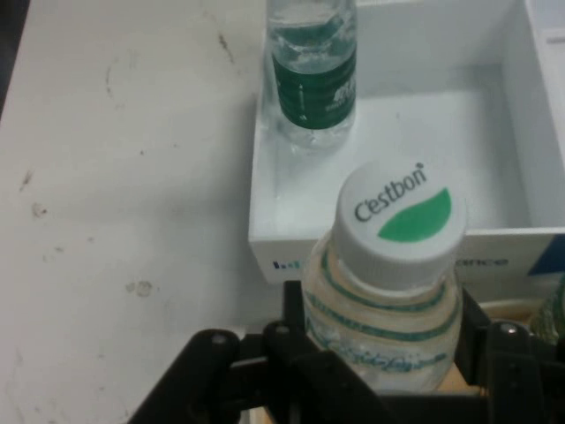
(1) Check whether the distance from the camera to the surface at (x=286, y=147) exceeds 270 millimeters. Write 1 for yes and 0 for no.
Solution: 1
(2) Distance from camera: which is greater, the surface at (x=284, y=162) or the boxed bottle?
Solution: The surface at (x=284, y=162)
